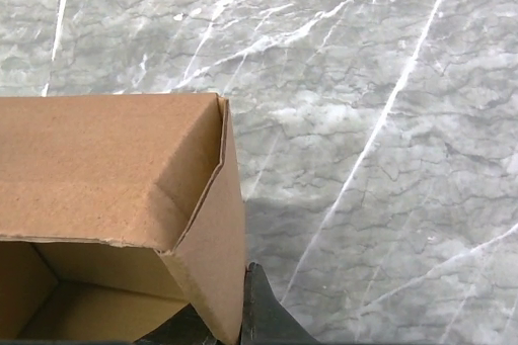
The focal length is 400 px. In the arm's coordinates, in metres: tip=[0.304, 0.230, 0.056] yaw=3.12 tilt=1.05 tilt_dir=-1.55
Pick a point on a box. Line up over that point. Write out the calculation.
Box: at (95, 211)
Spot straight below the gripper: (240, 273)
Offset right in the picture ~ -0.018 m
Offset up in the picture ~ 0.009 m
Picture right, in the arm's axes = (cos(yaw), sin(yaw)) = (cos(3.12), sin(3.12)) = (-1.000, 0.022)
Picture up, in the arm's axes = (-sin(yaw), cos(yaw)) = (-0.022, -1.000)
Move = offset right * picture right + offset up * picture up = -0.018 * (-1.000, 0.022) + 0.009 * (-0.022, -1.000) = (0.018, -0.009) m
Target = tip + move = (0.304, 0.230) + (0.018, -0.009) = (0.322, 0.221) m
Distance to move = sqrt(0.018**2 + (-0.009)**2) = 0.02012 m
Lined up already (within 0.02 m)? 0.02012 >= 0.02, so no
